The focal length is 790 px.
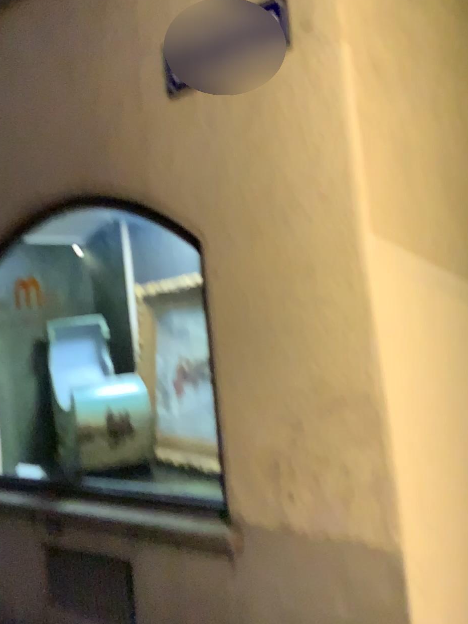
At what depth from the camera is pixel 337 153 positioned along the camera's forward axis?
103 inches

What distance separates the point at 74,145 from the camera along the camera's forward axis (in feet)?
12.0

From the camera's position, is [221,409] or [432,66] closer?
[221,409]

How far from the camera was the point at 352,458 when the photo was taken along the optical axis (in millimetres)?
2693

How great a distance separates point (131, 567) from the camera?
3544mm

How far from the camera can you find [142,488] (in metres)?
3.54

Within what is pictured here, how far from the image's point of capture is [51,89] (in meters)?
3.74

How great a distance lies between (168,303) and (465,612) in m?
2.10

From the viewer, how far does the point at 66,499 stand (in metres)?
3.84

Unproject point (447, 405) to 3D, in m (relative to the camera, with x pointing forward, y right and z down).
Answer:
(3.25, 0.85, 0.37)

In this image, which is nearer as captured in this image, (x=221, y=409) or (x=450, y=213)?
(x=221, y=409)

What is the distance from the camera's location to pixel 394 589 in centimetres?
260

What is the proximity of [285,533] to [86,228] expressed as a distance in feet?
5.87

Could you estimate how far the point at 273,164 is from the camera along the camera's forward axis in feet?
9.30

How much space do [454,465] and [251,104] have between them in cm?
162

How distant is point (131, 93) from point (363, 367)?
158 centimetres

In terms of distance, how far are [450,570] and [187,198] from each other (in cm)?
179

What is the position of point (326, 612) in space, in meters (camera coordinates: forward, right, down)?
(2.79, 0.31, 1.02)

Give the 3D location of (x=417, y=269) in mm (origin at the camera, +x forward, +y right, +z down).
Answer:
(3004, 686, -159)

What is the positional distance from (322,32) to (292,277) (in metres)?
0.85
